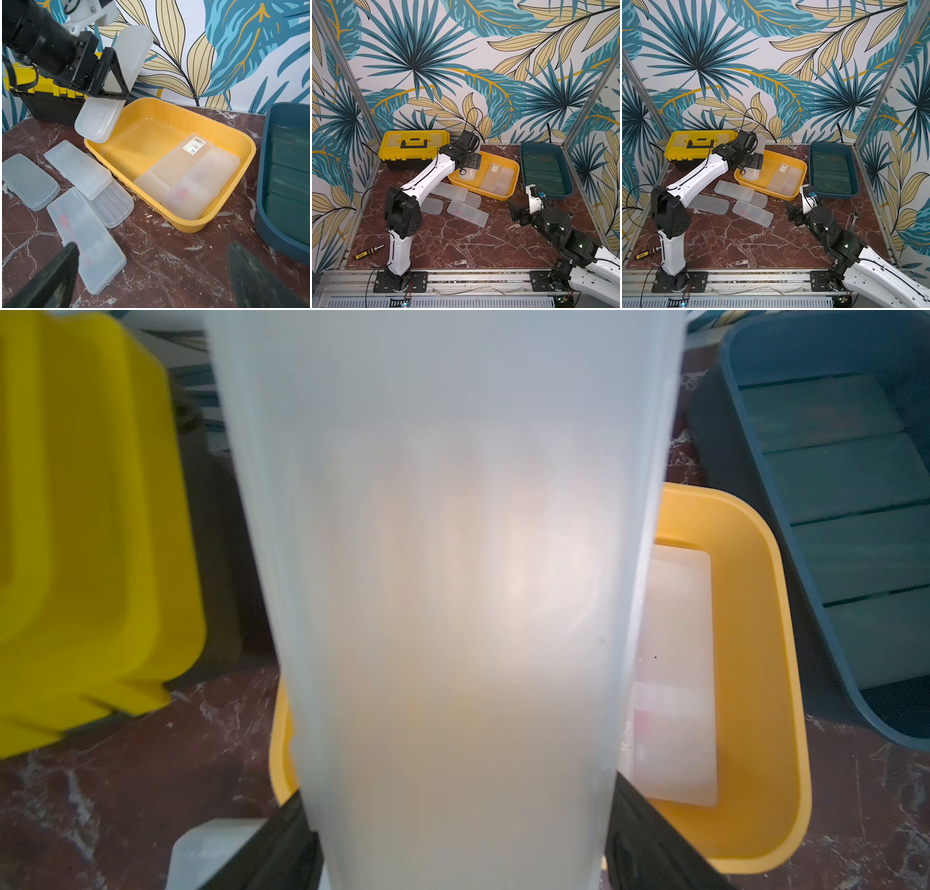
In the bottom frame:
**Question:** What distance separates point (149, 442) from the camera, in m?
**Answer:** Roughly 0.156 m.

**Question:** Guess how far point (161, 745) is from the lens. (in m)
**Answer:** Somewhere near 0.263 m.

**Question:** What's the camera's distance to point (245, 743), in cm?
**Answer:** 26.6 cm from the camera.

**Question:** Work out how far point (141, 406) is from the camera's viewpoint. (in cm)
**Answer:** Looks like 15.7 cm.

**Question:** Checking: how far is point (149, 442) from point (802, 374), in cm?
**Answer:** Just about 55.5 cm.

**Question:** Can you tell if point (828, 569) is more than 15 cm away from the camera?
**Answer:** Yep.

